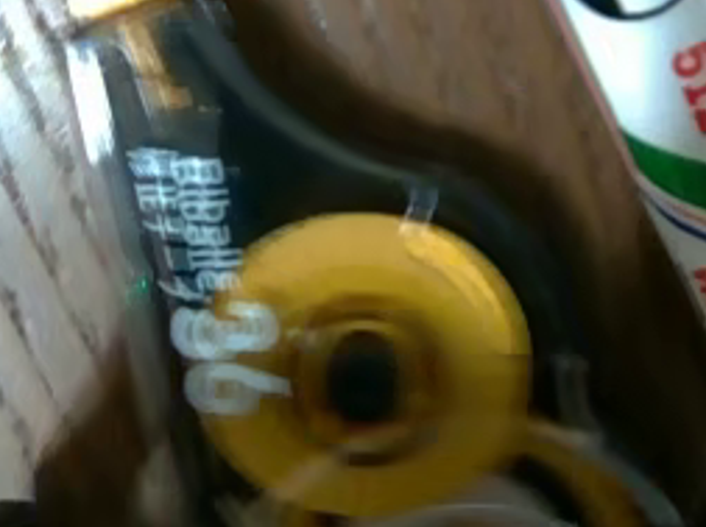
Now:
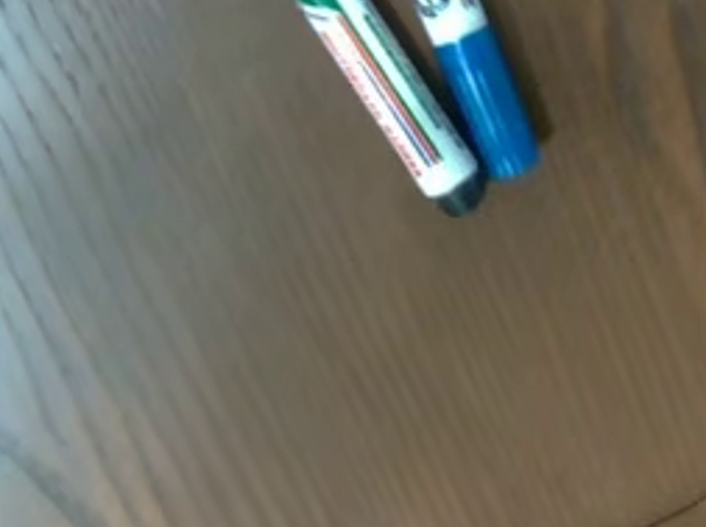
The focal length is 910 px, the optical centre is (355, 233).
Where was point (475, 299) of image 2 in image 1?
out of view
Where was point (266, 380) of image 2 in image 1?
out of view
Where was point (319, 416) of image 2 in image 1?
out of view
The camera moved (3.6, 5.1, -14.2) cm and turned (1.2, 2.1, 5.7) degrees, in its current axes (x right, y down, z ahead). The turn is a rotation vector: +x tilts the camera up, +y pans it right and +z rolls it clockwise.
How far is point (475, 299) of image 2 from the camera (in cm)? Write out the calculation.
In image 1: out of view, so can't triangulate
Estimated depth ≈ 25.5 cm
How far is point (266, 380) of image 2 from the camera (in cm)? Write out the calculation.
In image 1: out of view, so can't triangulate
Estimated depth ≈ 25.6 cm
